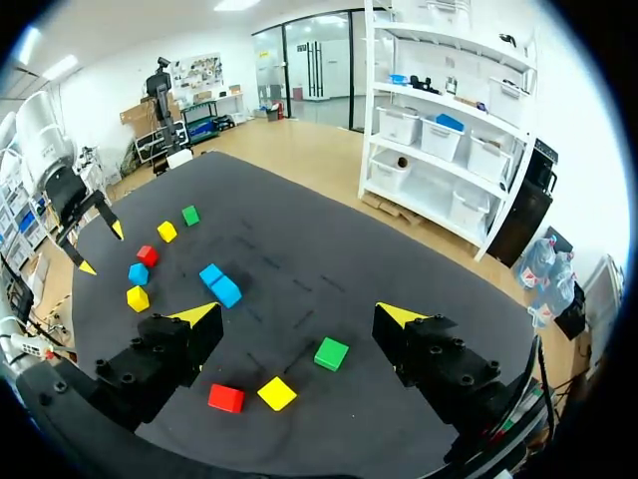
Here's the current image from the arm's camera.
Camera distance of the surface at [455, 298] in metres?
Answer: 0.27
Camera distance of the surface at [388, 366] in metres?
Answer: 0.21
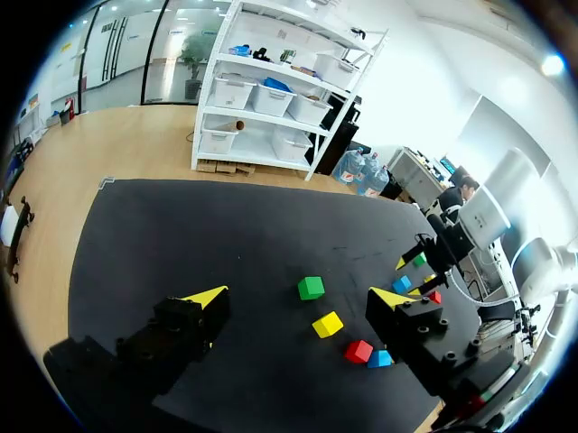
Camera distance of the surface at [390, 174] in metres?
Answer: 2.36
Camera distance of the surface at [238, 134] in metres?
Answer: 1.67
